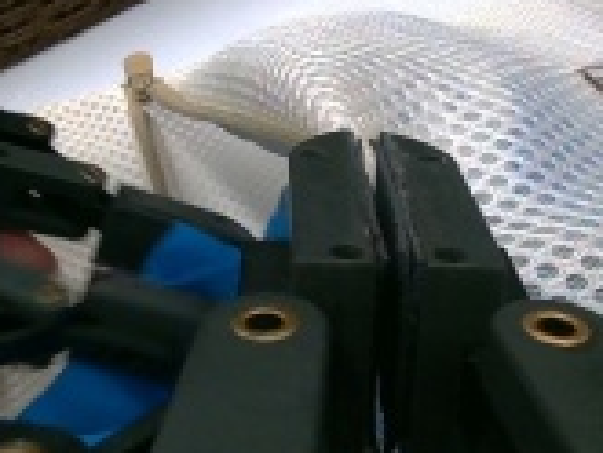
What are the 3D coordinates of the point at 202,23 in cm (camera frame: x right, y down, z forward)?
(-4.8, -10.0, 38.5)

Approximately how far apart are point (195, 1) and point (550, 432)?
0.374 m

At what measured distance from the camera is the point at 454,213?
0.089m

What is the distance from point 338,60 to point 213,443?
13.3cm

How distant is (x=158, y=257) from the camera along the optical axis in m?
0.205

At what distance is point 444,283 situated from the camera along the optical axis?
0.078m

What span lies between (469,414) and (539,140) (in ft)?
0.333

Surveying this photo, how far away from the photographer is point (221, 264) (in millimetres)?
198

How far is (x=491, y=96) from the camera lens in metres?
0.172

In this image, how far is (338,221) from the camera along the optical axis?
8.9 cm

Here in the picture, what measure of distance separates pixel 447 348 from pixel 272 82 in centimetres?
11.5

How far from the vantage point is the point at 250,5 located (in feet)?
1.293

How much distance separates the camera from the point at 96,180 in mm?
209

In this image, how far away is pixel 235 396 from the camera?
0.064 m

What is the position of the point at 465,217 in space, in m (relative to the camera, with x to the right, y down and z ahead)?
(0.018, -0.001, 0.089)

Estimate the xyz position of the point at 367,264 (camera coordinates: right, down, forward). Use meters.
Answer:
(0.007, 0.004, 0.081)

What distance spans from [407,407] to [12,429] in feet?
0.129
